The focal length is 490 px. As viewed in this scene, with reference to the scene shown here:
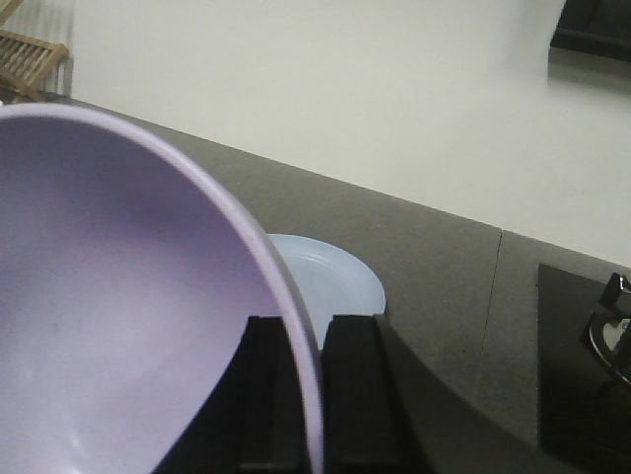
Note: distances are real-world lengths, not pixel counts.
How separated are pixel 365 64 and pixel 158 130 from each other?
45.8 cm

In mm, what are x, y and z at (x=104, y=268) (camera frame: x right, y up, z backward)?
(-66, -15, -155)

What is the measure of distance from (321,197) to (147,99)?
0.494m

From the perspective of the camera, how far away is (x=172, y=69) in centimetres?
103.2

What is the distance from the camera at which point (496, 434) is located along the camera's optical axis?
0.071 meters

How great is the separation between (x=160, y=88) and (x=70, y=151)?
1015 mm

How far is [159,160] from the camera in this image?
0.120 metres

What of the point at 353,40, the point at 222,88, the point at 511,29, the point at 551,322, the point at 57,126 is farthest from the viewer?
the point at 222,88

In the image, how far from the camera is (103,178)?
0.132 meters

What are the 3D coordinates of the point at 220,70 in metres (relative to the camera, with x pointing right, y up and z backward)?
(-0.190, 0.302, -0.987)

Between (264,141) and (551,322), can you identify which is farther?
(264,141)

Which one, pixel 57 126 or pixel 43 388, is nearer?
pixel 57 126

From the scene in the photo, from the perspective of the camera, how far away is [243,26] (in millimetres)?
934

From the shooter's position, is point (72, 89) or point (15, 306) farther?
point (72, 89)

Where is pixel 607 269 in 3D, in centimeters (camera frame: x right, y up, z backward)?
(46.2, -7.6, -78.2)

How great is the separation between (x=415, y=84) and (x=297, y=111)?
0.234m

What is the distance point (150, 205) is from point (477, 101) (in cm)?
76.7

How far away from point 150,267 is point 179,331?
2.2 centimetres

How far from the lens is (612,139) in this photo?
750 mm

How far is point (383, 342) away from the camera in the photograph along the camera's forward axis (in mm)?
103

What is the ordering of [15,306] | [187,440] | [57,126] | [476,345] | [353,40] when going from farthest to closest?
[353,40], [476,345], [15,306], [57,126], [187,440]

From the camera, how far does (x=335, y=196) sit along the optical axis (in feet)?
2.902

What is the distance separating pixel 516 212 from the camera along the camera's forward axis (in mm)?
847
